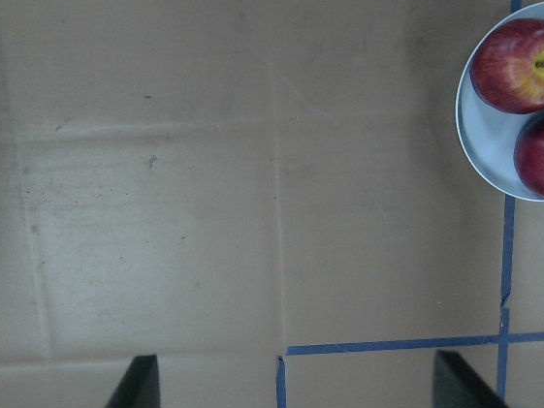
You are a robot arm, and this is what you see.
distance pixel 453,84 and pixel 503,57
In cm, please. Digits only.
6.7
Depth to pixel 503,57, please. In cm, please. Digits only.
36.2
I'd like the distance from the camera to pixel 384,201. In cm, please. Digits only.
44.5
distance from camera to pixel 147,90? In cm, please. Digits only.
42.0
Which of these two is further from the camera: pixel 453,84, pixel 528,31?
pixel 453,84
